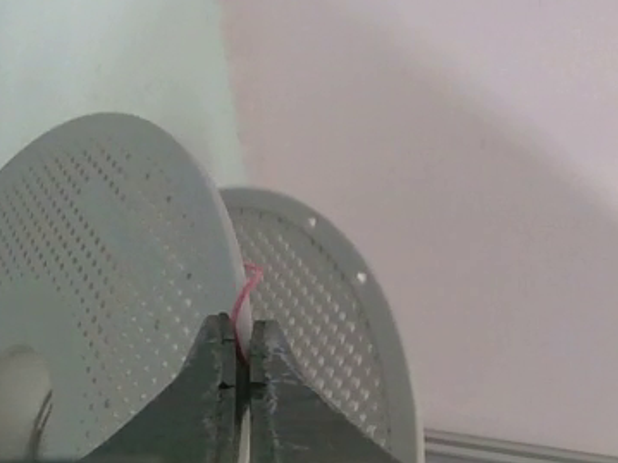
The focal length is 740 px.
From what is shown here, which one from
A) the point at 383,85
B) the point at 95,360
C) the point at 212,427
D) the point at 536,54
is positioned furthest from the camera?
the point at 383,85

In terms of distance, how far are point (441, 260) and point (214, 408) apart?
29.21 inches

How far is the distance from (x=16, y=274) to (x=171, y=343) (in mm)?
80

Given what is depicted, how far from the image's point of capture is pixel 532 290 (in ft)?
2.72

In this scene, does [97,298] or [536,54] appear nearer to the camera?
[97,298]

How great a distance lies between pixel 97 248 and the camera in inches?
7.93

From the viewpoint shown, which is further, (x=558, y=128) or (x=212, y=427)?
(x=558, y=128)

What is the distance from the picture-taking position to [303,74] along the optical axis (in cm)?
68.0

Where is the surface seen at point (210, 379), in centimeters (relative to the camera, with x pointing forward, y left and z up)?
(10.8, 1.5, -2.2)

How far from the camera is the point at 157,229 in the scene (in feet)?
0.61

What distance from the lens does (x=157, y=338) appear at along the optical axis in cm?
17.5

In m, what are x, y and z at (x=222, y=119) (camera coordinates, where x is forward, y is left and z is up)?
(0.656, 0.078, 0.099)

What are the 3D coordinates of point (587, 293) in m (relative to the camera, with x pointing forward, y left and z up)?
(0.817, -0.298, -0.067)

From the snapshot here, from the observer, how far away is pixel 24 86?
1.130ft

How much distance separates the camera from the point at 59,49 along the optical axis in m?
0.37

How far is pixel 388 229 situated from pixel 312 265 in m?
0.59

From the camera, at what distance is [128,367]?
0.590 feet

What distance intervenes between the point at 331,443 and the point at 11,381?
174mm

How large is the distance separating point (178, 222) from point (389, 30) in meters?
0.49

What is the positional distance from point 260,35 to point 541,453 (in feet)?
2.36

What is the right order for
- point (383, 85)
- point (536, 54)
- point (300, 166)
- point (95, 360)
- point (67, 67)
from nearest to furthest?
point (95, 360)
point (67, 67)
point (536, 54)
point (383, 85)
point (300, 166)

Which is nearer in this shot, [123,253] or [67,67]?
[123,253]

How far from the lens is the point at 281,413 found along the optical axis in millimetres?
95
